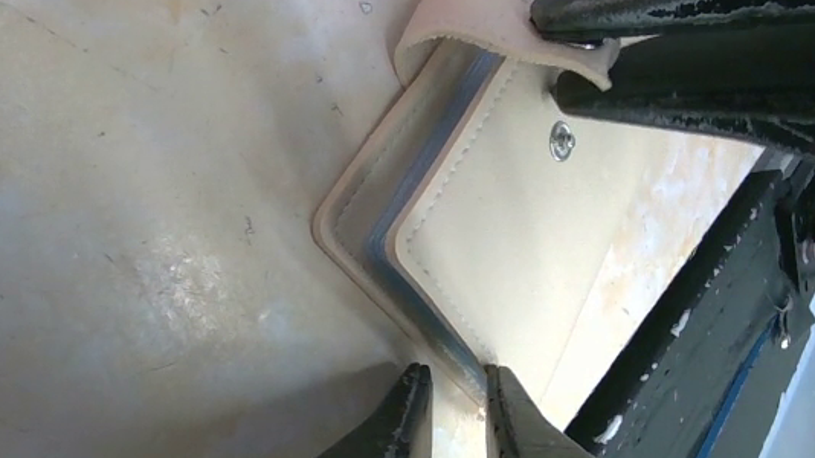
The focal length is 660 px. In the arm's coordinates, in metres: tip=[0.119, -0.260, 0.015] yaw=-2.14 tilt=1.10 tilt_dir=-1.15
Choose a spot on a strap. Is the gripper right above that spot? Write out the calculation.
Strap: pixel (475, 11)
Spot straight below the gripper: (428, 376)
Offset right in the picture: about -0.008 m (measured parallel to the ground, though from here the point appears right of the landing spot)
Offset up in the picture: about 0.077 m
Picture right, in the arm's axes = (cos(yaw), sin(yaw)) = (cos(-2.14), sin(-2.14)) = (-0.539, -0.842)
Picture up, in the arm's axes = (-sin(yaw), cos(yaw)) = (0.842, -0.539)
Move = offset right * picture right + offset up * picture up = -0.008 * (-0.539, -0.842) + 0.077 * (0.842, -0.539) = (0.069, -0.035) m
New position = tip + move = (0.119, -0.260) + (0.069, -0.035) = (0.188, -0.295) m
Distance to move = sqrt(0.069^2 + (-0.035)^2) = 0.077 m
Lined up (within 0.02 m)? 0.077 >= 0.02, so no
